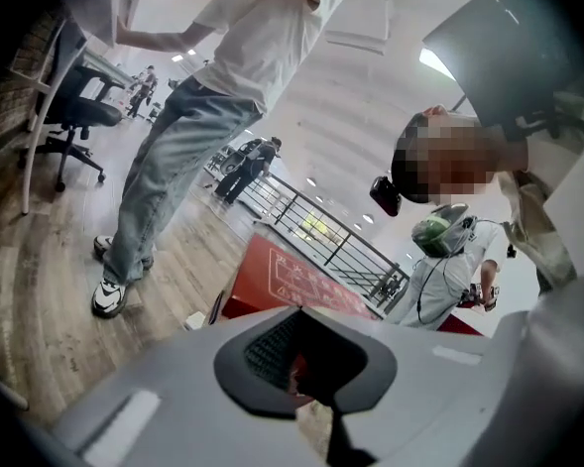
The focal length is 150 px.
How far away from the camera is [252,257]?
0.691ft

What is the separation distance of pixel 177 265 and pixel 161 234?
29.1 centimetres

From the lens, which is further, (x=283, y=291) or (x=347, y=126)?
(x=347, y=126)

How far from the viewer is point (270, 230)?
297.7cm

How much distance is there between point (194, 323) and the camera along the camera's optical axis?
505mm

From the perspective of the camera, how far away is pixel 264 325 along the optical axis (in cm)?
7.7

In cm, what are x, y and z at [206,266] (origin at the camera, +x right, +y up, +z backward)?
(-55.9, -21.2, -90.2)

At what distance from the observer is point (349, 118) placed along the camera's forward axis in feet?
9.959

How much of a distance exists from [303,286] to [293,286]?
27mm

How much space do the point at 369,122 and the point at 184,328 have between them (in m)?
4.421

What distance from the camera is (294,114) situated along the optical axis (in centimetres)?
371.6

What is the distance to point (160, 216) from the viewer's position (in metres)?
0.389

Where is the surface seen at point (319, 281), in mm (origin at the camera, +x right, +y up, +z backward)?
(57, -99, -300)

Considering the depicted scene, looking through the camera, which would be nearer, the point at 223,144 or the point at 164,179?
the point at 164,179

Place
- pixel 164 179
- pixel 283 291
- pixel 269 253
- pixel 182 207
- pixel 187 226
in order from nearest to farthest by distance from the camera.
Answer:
pixel 283 291 → pixel 269 253 → pixel 164 179 → pixel 187 226 → pixel 182 207

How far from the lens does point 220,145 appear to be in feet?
1.390

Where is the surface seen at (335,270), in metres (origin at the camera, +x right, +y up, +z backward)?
(0.921, -0.779, -3.045)

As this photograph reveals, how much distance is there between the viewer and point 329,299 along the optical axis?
0.252 m

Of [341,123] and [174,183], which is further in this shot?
[341,123]

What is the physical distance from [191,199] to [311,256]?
2.288 m

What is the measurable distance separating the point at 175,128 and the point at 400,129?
3954 mm

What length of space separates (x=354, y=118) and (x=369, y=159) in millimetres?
1128

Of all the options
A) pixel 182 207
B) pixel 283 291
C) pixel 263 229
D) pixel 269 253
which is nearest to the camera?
pixel 283 291
